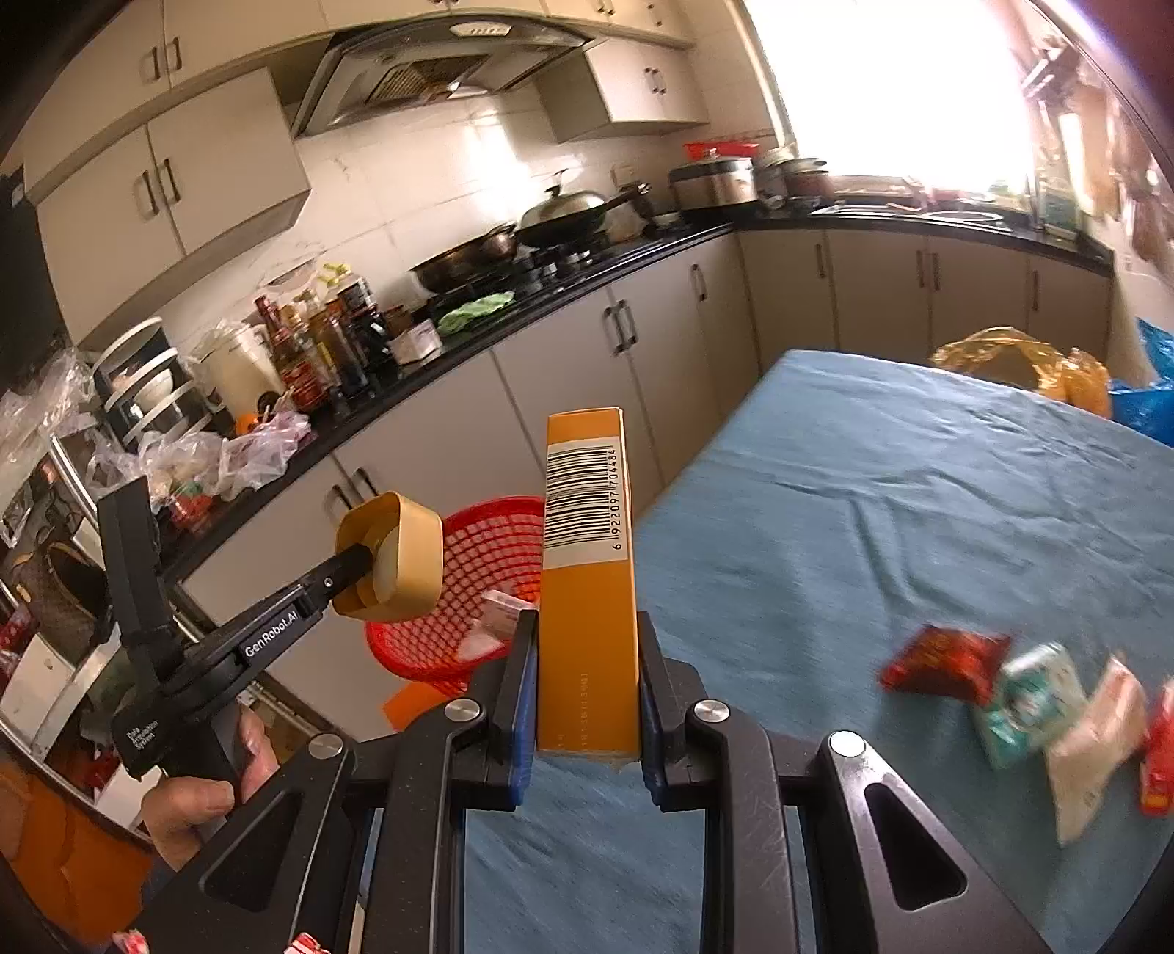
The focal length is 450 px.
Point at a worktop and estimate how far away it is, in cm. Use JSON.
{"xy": [843, 514], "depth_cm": 29.5}
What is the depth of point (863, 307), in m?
1.204
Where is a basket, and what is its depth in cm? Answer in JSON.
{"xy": [469, 587], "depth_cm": 46.8}
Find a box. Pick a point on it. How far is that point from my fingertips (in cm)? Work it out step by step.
Where the fingertips would meet: at (582, 631), depth ≈ 12.9 cm
Box: at (587, 579), depth ≈ 10.6 cm
Ahead = object depth - fingertip depth = 10.6 - 12.9 = -2.3 cm
Right of the fingertips ≈ 0.1 cm
Down from the fingertips ≈ -1.9 cm
Straight-line distance = √(ahead² + right² + down²) = √((-2.3)² + 0.1² + (-1.9)²) = 3.0 cm
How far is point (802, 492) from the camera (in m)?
0.326
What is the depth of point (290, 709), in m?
0.778
